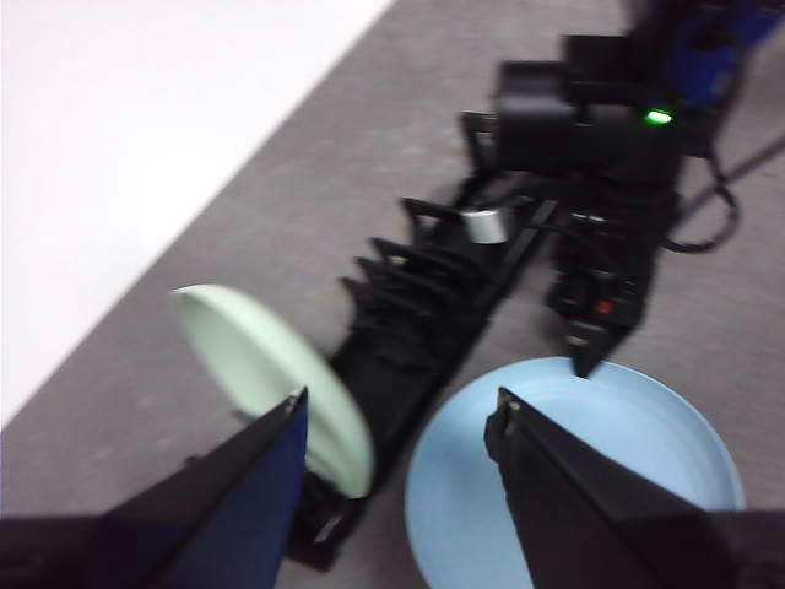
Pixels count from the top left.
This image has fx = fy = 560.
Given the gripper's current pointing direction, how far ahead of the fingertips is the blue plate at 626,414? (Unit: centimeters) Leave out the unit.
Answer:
21.5
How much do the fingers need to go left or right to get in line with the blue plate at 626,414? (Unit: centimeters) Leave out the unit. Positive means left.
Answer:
-15.3
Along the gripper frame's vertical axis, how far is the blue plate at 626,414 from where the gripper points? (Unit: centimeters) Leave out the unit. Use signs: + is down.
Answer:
13.8
